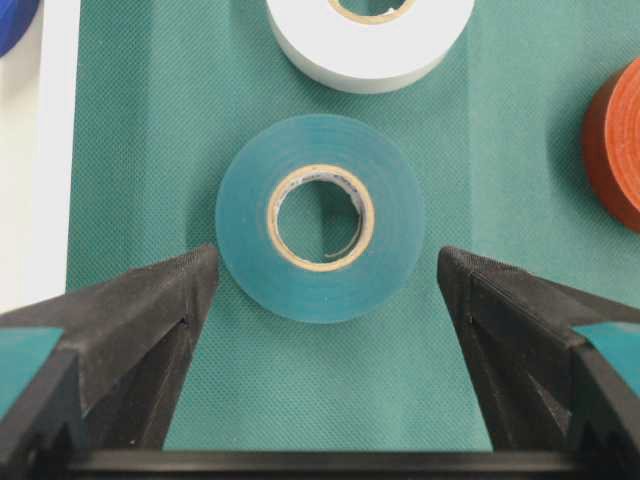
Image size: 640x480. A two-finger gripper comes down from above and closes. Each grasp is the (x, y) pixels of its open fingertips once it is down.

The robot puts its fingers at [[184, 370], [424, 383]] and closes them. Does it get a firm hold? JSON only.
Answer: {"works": false, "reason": "misses"}

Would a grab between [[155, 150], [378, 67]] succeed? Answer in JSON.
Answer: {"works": false, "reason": "slips"}

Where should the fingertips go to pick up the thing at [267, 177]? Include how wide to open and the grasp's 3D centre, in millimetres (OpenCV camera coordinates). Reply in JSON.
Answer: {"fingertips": [[209, 163], [429, 279]], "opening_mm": 90, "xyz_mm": [4, -5, 230]}

